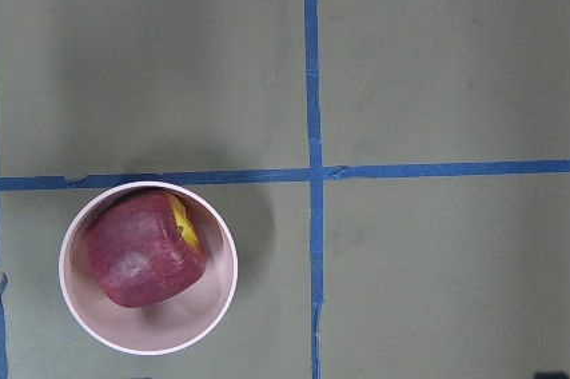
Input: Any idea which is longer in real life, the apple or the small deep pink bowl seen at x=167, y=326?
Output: the small deep pink bowl
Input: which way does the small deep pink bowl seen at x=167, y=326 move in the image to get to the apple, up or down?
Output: up
